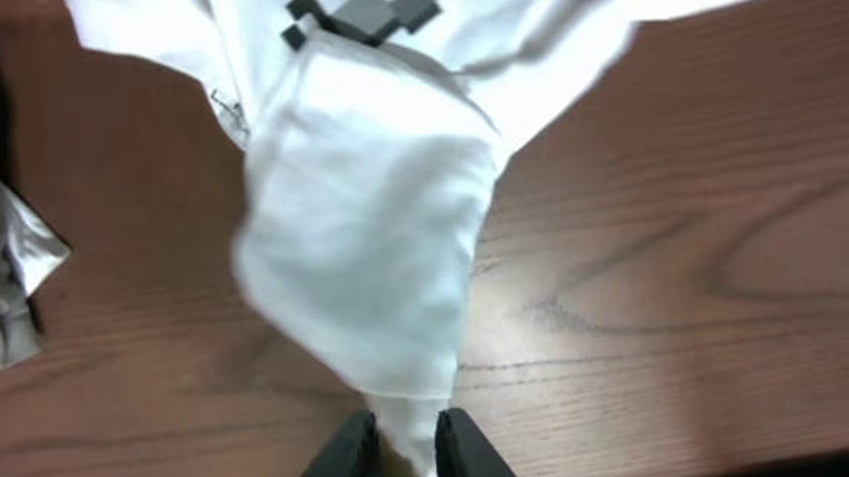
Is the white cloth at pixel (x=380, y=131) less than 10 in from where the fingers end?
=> yes
